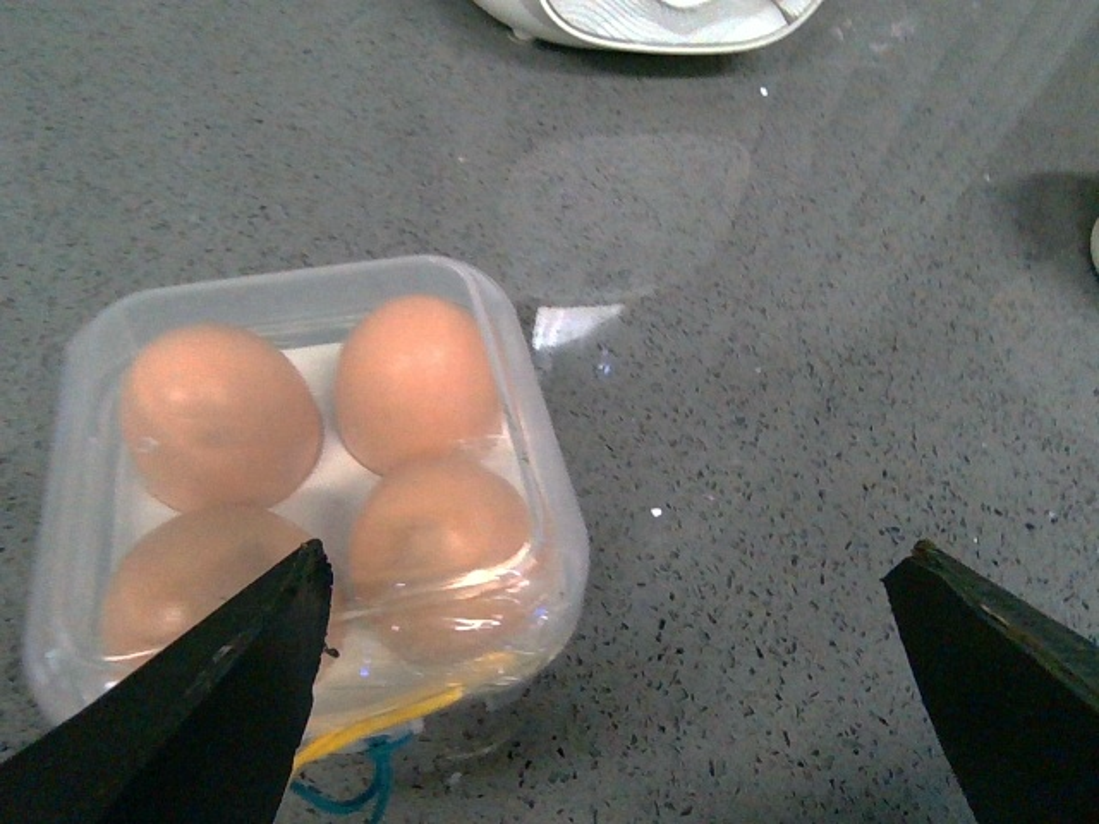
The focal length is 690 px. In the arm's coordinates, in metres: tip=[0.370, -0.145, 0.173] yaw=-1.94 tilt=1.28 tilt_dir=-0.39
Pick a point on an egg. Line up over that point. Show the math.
Egg: pixel (218, 411)
Going straight down, the gripper lands at: (550, 757)
Error right in the picture: about -0.075 m
Error up in the picture: about 0.044 m
Picture right, in the arm's axes = (cos(yaw), sin(yaw)) = (cos(-1.94), sin(-1.94)) = (-0.361, -0.933)
Picture up, in the arm's axes = (-sin(yaw), cos(yaw)) = (0.933, -0.361)
Move = error right * picture right + error up * picture up = -0.075 * (-0.361, -0.933) + 0.044 * (0.933, -0.361) = (0.068, 0.054) m
New position = tip + move = (0.370, -0.145) + (0.068, 0.054) = (0.438, -0.091) m
Distance to move = sqrt(0.068^2 + 0.054^2) = 0.087 m
Lined up before moving (within 0.02 m)? 0.087 >= 0.02, so no
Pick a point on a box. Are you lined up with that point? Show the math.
Box: pixel (100, 507)
Going straight down, the gripper lands at: (550, 757)
Error right in the picture: about -0.103 m
Error up in the picture: about 0.033 m
Picture right, in the arm's axes = (cos(yaw), sin(yaw)) = (cos(-1.94), sin(-1.94)) = (-0.361, -0.933)
Picture up, in the arm's axes = (-sin(yaw), cos(yaw)) = (0.933, -0.361)
Move = error right * picture right + error up * picture up = -0.103 * (-0.361, -0.933) + 0.033 * (0.933, -0.361) = (0.068, 0.084) m
New position = tip + move = (0.370, -0.145) + (0.068, 0.084) = (0.438, -0.061) m
Distance to move = sqrt(0.068^2 + 0.084^2) = 0.108 m
Lined up (within 0.02 m)? 0.108 >= 0.02, so no
